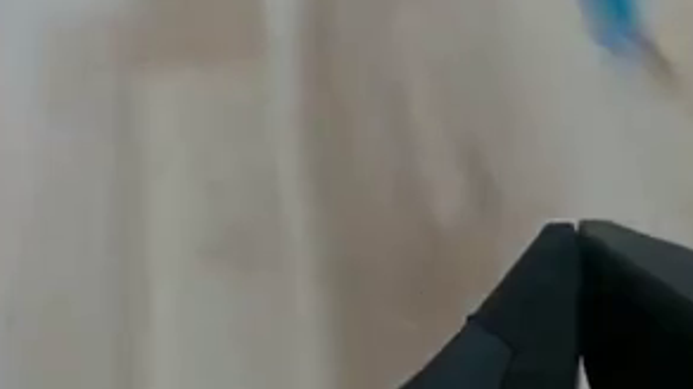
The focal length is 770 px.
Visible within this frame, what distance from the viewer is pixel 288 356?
224 mm

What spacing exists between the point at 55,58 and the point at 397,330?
163 millimetres

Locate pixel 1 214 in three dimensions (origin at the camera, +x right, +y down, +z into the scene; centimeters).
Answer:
(-10.5, 0.5, 26.6)

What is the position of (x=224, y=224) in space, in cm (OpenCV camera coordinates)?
(-3.6, 0.8, 24.8)

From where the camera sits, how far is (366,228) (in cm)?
23.8

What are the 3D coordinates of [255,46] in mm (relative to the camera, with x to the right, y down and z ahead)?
(-31, -53, 281)

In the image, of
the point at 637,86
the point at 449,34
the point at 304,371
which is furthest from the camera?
the point at 449,34

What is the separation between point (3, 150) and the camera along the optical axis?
0.913 ft

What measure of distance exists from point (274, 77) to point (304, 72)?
1.1cm

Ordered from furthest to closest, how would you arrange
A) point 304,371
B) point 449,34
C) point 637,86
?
1. point 449,34
2. point 637,86
3. point 304,371

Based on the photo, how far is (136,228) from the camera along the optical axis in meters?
0.254

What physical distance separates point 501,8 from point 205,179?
11.7cm

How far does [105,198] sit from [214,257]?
44 mm

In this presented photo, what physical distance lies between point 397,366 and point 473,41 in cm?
11.5

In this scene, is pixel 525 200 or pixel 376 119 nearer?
pixel 525 200

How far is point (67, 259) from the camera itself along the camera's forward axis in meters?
0.253

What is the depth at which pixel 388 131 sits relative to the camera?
0.253 metres

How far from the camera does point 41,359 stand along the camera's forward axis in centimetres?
23.9

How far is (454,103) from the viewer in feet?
0.831

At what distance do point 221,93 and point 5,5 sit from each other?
10.0 centimetres

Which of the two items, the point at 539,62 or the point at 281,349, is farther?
the point at 539,62

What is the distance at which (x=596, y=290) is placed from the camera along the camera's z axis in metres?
0.084

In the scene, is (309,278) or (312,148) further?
(312,148)
